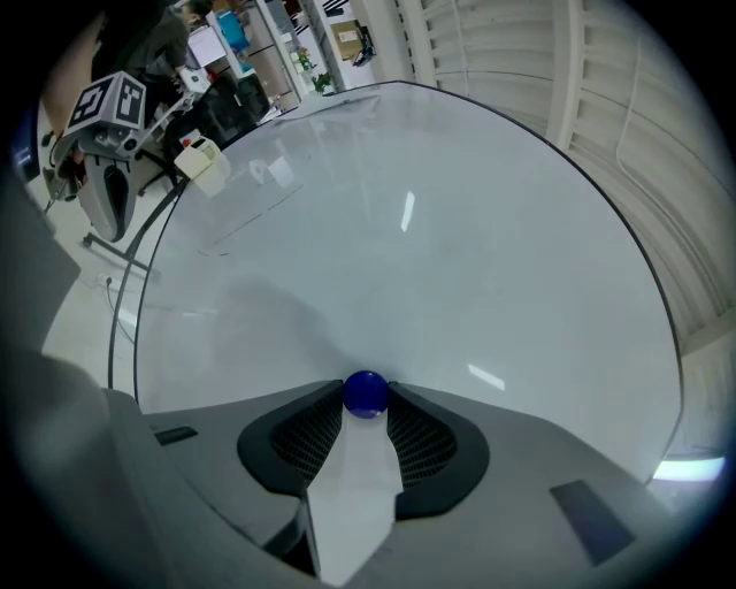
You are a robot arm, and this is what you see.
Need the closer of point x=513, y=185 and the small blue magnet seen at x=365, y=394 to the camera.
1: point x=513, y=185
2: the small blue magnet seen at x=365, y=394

2

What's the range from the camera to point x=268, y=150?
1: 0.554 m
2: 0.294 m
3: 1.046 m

2

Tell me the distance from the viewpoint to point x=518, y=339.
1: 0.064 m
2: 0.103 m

2

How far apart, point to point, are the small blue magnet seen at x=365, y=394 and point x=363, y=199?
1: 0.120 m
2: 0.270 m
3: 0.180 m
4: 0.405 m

3

